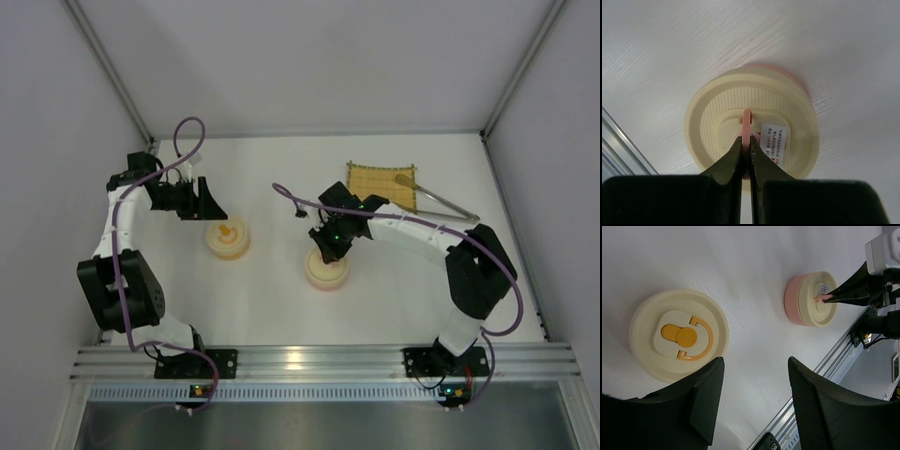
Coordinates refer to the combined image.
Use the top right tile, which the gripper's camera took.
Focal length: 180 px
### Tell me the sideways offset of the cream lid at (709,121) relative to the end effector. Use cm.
Maybe 3.1 cm left.

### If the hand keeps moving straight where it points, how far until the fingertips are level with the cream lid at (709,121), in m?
0.011 m in the pointing direction.

